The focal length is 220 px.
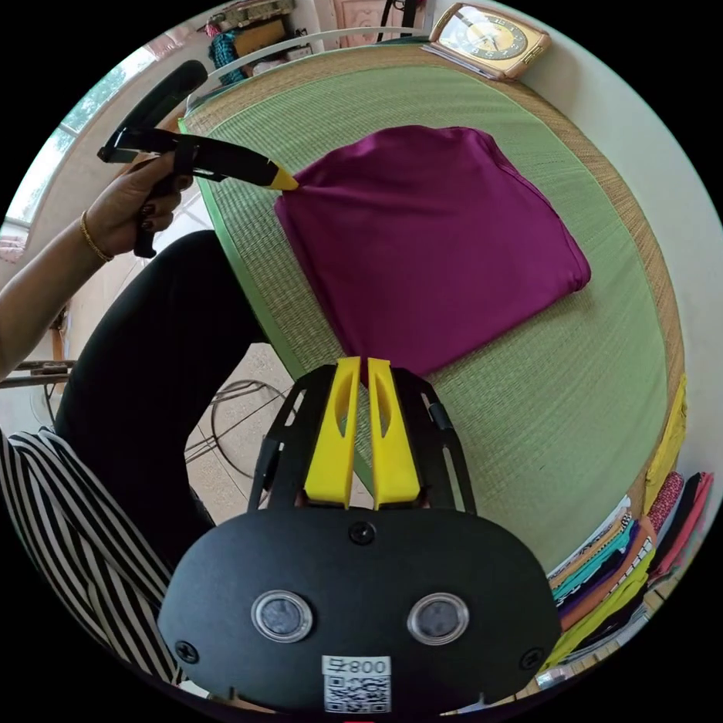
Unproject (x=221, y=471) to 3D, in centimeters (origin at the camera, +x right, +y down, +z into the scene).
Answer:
(-58.1, 45.1, 71.8)

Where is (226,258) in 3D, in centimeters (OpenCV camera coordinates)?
(-13.9, -10.6, 18.3)

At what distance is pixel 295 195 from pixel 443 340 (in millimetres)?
188

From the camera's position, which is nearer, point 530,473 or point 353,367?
point 353,367

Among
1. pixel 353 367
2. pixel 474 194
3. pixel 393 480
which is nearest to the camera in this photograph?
pixel 393 480

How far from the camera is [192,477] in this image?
71.5 centimetres

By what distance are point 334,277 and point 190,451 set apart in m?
1.000

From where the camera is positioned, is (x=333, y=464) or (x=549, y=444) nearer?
(x=333, y=464)

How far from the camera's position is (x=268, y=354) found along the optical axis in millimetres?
707

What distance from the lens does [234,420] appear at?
2.318ft

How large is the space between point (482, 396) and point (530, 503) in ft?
0.553

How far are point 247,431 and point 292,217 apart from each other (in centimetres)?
75.7

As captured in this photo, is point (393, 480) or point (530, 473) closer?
point (393, 480)

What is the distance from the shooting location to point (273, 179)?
13.1cm

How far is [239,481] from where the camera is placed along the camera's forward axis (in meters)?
0.719

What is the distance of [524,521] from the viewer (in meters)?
0.178

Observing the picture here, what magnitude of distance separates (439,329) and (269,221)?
189 mm

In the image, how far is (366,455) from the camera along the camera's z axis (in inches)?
6.83

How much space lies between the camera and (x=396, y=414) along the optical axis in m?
0.084

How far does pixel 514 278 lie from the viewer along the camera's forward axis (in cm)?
16.8

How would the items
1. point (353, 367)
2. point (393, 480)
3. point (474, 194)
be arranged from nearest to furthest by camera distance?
point (393, 480) → point (353, 367) → point (474, 194)

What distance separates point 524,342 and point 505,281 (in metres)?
0.063

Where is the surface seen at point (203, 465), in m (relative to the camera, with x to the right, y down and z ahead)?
(-0.680, 0.442, 0.715)
